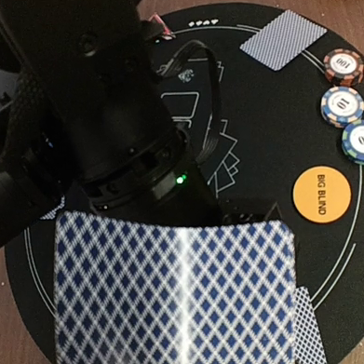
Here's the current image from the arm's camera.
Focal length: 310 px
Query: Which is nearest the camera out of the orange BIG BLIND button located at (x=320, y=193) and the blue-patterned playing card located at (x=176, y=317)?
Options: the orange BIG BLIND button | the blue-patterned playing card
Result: the blue-patterned playing card
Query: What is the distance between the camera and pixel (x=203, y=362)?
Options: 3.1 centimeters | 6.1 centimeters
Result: 6.1 centimeters
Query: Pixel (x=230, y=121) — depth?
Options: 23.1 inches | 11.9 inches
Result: 11.9 inches
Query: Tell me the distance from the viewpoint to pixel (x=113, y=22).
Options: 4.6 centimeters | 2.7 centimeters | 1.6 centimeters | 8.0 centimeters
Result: 8.0 centimeters
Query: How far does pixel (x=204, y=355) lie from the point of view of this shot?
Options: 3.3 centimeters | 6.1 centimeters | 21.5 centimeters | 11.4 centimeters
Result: 6.1 centimeters
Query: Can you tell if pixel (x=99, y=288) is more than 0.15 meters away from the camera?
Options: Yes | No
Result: No
